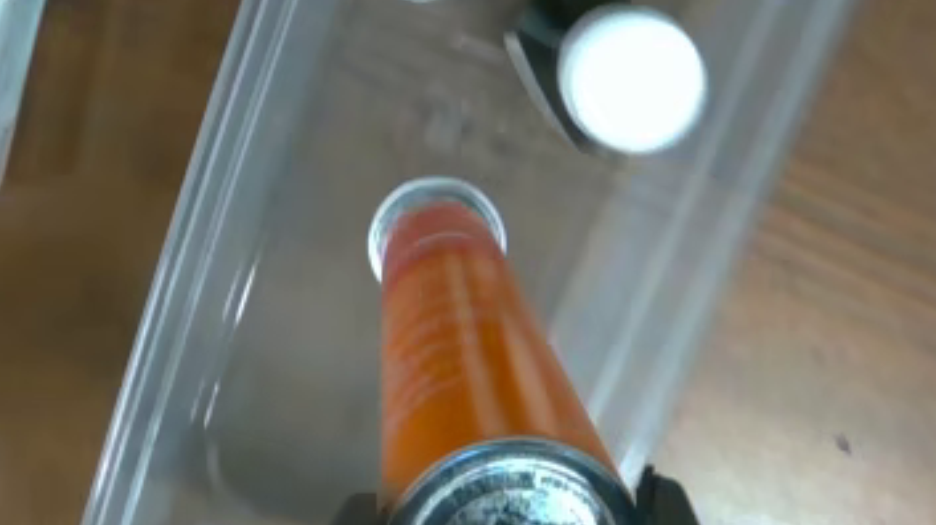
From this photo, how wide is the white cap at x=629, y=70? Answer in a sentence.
The width of the white cap at x=629, y=70 is 1.2 inches.
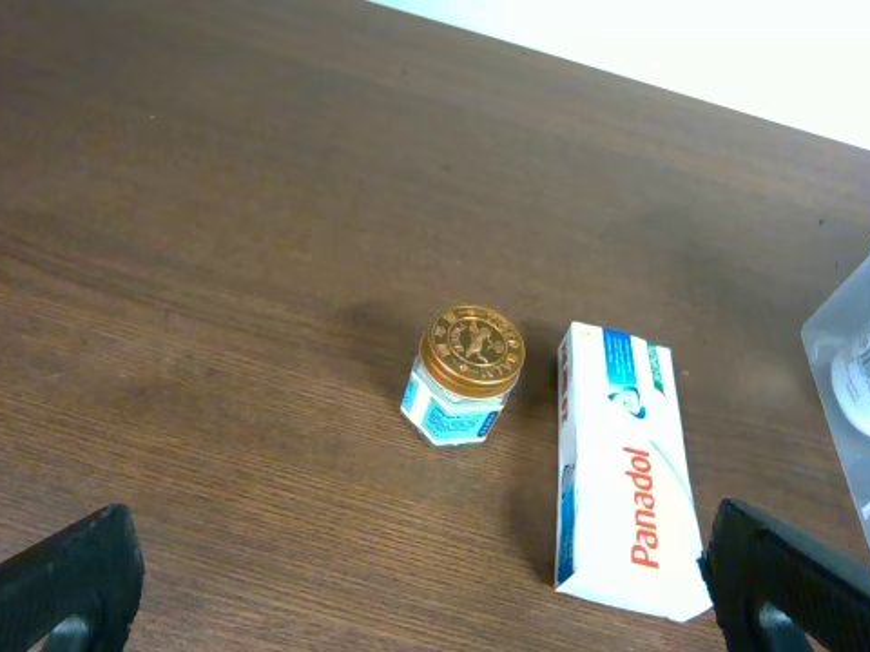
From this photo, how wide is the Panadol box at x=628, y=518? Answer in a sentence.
The width of the Panadol box at x=628, y=518 is 2.0 inches.
